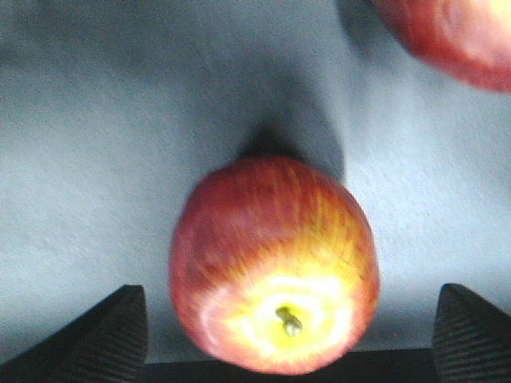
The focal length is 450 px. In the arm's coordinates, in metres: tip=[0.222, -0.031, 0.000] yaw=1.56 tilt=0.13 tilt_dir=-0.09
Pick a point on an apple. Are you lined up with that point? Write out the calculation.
Apple: pixel (265, 255)
Spot straight below the gripper: (291, 278)
Error right in the picture ≈ -0.007 m
Error up in the picture ≈ 0.005 m
Picture right, in the arm's axes = (cos(yaw), sin(yaw)) = (cos(1.56), sin(1.56)) = (0.011, 1.000)
Picture up, in the arm's axes = (-sin(yaw), cos(yaw)) = (-1.000, 0.011)
Move = error right · picture right + error up · picture up = -0.007 · (0.011, 1.000) + 0.005 · (-1.000, 0.011) = (-0.005, -0.007) m
New position = tip + move = (0.222, -0.031) + (-0.005, -0.007) = (0.217, -0.038) m
Distance to move = √((-0.005)² + (-0.007)²) = 0.009 m
Lined up (within 0.02 m)? 0.009 < 0.02, so yes
